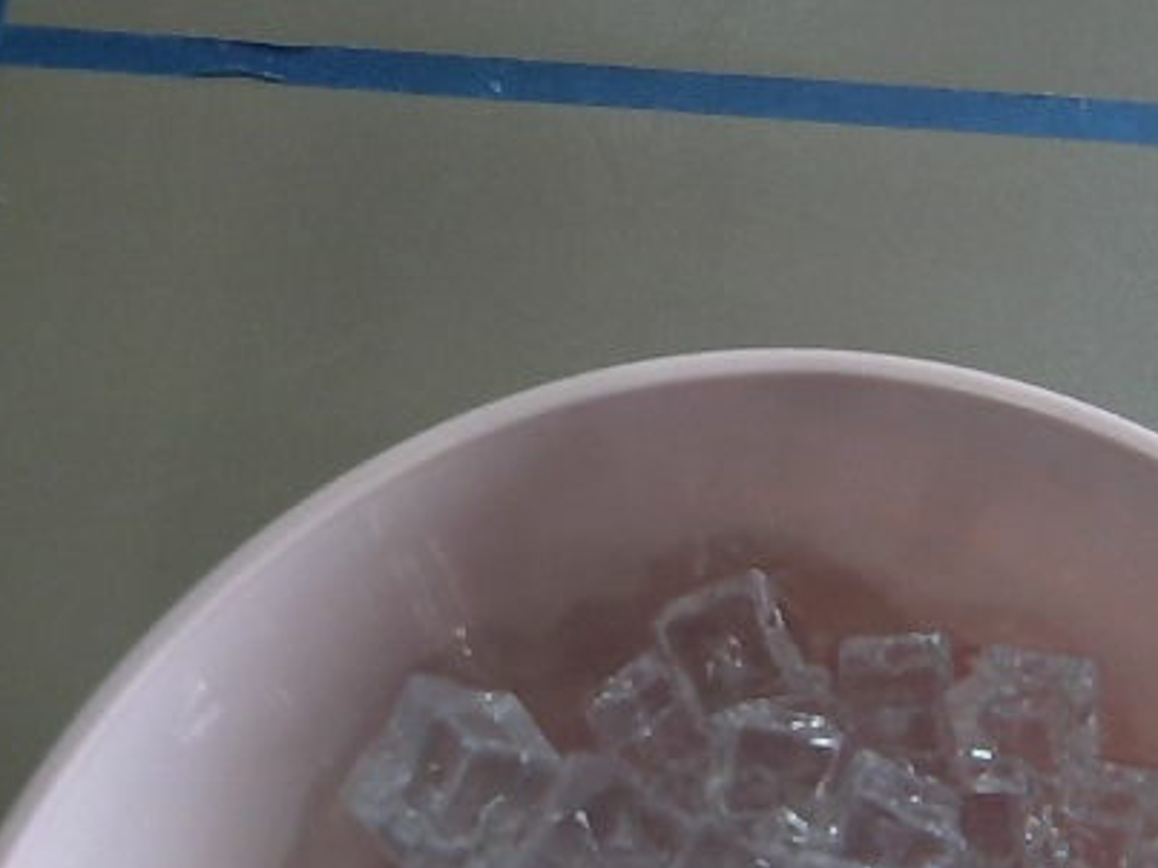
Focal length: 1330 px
Find the true width of the ice located at [446, 786].
Answer: 29 mm
What depth does the camera see the ice located at [446, 786] at?
Answer: 207 mm
